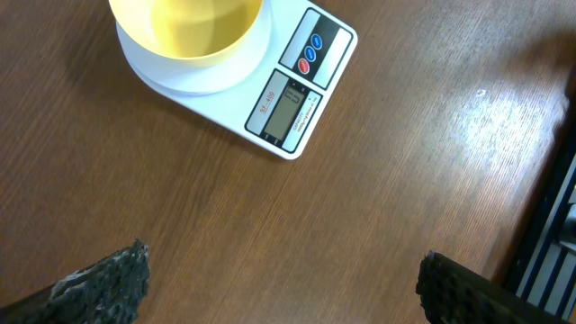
In the wrist view, the vertical jog that puts the tool tip in line with the scale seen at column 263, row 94 is 0.007 m up.
The fingertips would come level with the scale after a forward move of 0.214 m.
For alignment with the pale yellow bowl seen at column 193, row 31, the direction of travel is left.
The camera's distance to the pale yellow bowl comes out to 0.264 m.
Compared with the jaws, the scale is off to the left.
The vertical component of the pale yellow bowl's offset from the gripper axis, in the wrist image, is 0.063 m up.
